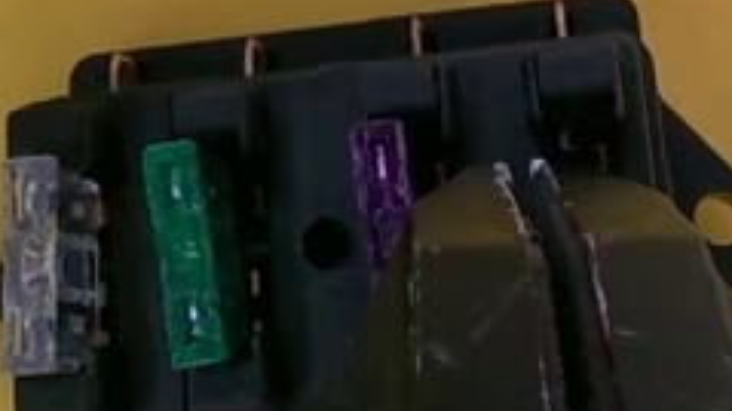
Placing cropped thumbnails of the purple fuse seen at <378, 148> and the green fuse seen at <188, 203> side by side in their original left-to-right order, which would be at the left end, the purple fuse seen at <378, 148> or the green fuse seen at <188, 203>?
the green fuse

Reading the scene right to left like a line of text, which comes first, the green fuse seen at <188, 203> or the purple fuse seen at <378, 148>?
the purple fuse

